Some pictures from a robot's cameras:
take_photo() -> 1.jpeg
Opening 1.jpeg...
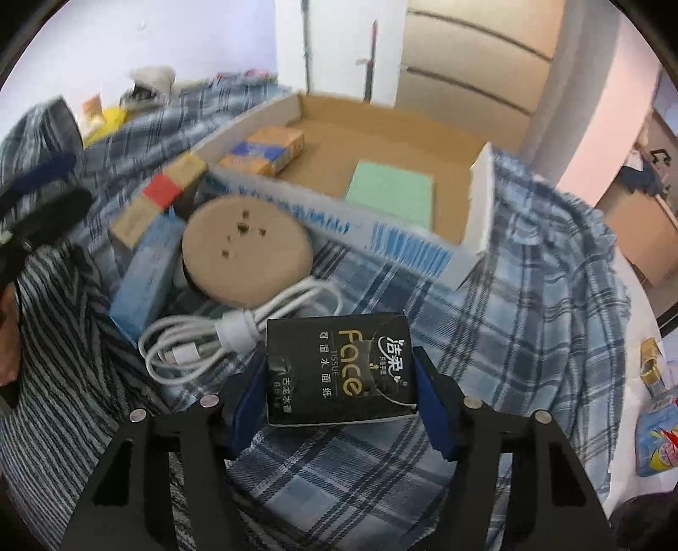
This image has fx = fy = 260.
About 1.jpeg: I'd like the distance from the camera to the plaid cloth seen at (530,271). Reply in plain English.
Roughly 17.6 cm from the viewpoint.
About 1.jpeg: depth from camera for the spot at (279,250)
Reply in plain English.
I'd estimate 14.9 cm.
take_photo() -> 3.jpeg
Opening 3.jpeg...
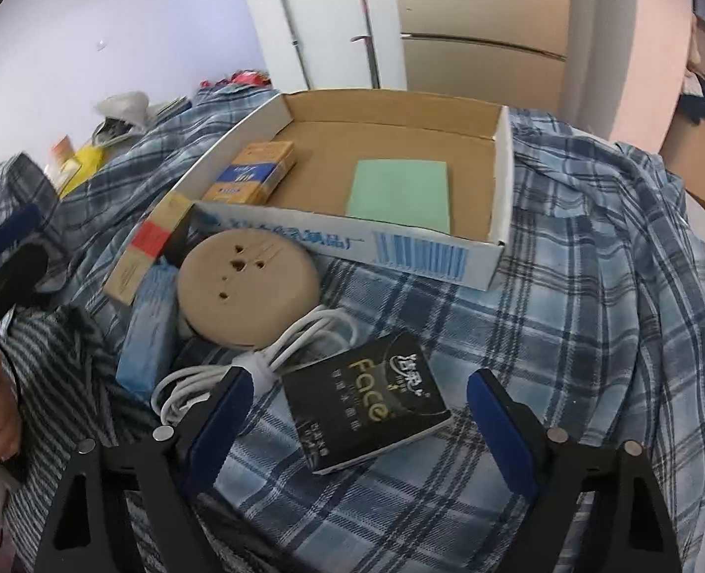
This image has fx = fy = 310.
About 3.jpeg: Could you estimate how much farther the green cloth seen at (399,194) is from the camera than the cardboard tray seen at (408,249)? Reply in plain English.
I'd say 4.9 cm.
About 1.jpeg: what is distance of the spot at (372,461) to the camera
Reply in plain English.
Approximately 10.6 cm.
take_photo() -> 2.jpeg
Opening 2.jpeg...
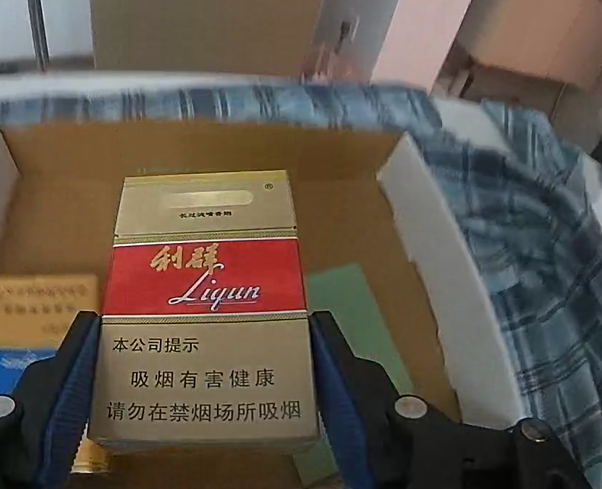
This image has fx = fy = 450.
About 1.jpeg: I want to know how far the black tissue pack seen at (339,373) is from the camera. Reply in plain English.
That's 10.1 cm.
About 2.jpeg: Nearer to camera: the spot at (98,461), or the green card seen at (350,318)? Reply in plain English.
The spot at (98,461) sits closer.
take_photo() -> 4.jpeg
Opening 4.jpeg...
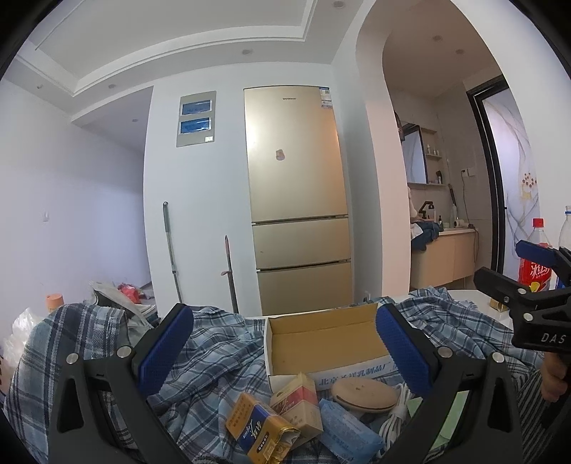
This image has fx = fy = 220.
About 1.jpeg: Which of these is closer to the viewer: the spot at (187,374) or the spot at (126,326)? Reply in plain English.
the spot at (126,326)
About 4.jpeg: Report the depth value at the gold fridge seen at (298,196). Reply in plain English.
Depth: 113.6 cm.
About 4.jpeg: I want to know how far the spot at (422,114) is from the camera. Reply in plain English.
Close to 169.4 cm.
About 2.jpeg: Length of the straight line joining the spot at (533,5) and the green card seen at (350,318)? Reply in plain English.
About 136.0 cm.
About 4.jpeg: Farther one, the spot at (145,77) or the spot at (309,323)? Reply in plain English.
It's the spot at (145,77).
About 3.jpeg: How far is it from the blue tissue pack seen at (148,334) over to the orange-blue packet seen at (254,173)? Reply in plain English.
I get 15.3 cm.
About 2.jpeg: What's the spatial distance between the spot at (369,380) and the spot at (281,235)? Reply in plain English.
I get 5.2 cm.
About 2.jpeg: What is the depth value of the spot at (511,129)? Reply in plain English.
Its depth is about 38.3 cm.
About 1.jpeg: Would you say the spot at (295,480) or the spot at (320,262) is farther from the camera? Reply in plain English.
Looks like the spot at (320,262).
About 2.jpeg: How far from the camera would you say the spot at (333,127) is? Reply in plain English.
Close to 25.1 cm.
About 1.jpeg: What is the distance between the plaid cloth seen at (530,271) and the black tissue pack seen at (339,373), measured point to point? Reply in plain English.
Roughly 18.4 cm.
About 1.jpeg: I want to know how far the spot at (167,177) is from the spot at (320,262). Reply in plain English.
Best guess: 12.9 cm.
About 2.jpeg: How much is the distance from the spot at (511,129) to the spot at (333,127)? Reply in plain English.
My estimate is 23.1 cm.
